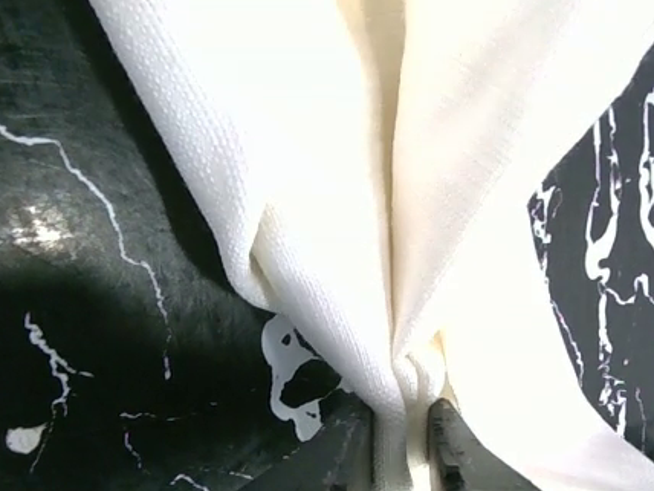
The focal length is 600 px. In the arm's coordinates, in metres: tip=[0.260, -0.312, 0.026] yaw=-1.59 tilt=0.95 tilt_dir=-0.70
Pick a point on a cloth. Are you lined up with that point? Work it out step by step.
Cloth: at (364, 118)
Going straight down, the gripper lands at: (363, 396)
Offset right in the picture ≈ -0.010 m
Offset up in the picture ≈ 0.069 m
Picture right, in the arm's axes = (cos(yaw), sin(yaw)) = (cos(-1.59), sin(-1.59)) = (-0.019, -1.000)
Picture up, in the arm's axes = (-sin(yaw), cos(yaw)) = (1.000, -0.019)
Move = offset right × picture right + offset up × picture up = -0.010 × (-0.019, -1.000) + 0.069 × (1.000, -0.019) = (0.069, 0.009) m
Goal = tip + move = (0.260, -0.312) + (0.069, 0.009) = (0.329, -0.303) m
Distance to move = √(0.069² + 0.009²) = 0.070 m
Lined up (within 0.02 m)? 0.070 ≥ 0.02, so no
